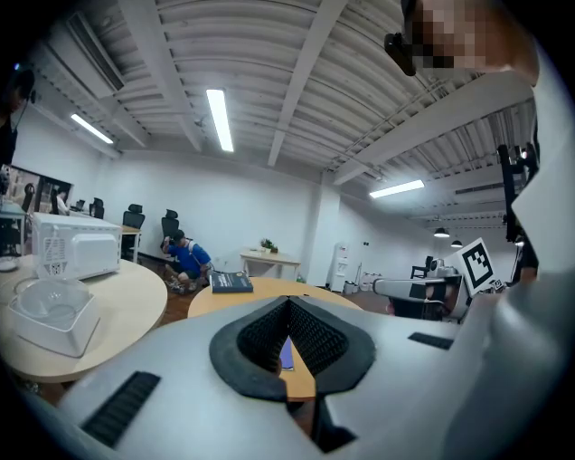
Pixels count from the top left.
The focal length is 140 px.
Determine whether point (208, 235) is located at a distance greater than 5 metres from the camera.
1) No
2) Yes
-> 1)
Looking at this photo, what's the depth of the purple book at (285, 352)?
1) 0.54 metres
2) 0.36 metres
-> 2)
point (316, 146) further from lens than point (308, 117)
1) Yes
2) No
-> 1)
